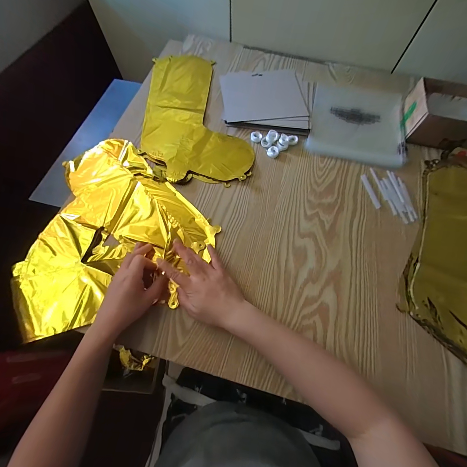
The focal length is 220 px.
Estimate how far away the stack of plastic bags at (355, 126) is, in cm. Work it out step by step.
Opposite edges: (310, 117), (404, 132)
Actual span ≈ 22.2 cm
Span in the image = √((404 − 310)² + (132 − 117)²) = 95 px
Depth = focal length × actual span ÷ span in the image = 220 × 22.2 ÷ 95 = 51.4 cm
